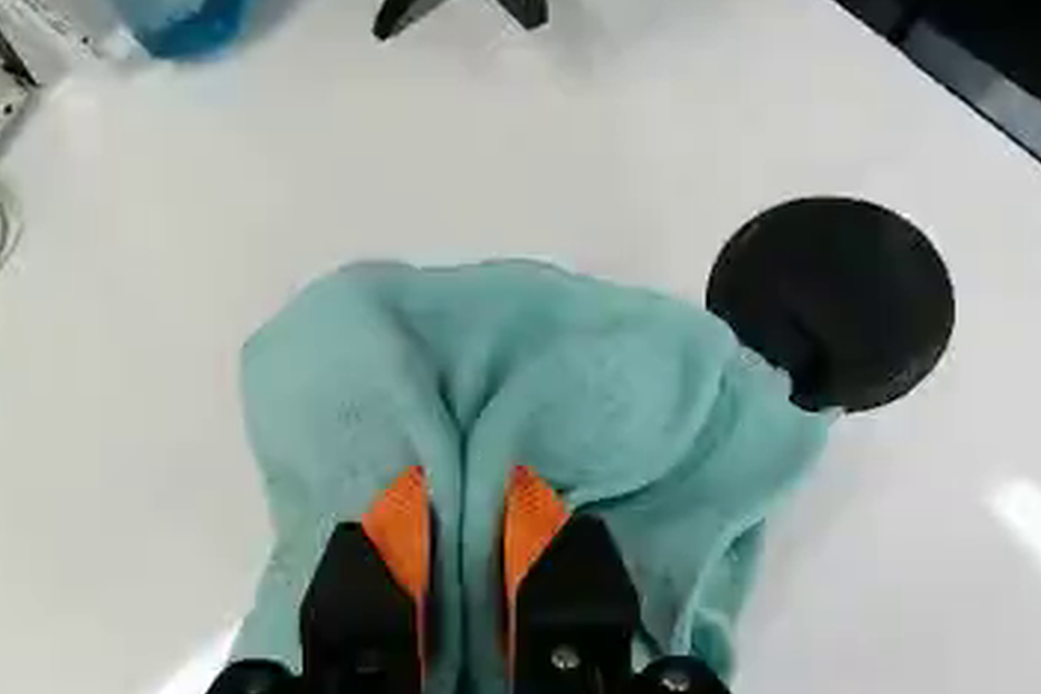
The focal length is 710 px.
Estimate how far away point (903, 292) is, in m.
0.271
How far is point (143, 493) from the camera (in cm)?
33.1
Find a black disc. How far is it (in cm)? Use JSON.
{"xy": [831, 289], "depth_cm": 27.7}
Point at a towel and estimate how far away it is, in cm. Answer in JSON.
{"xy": [470, 375], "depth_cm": 19.7}
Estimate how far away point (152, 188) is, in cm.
36.8
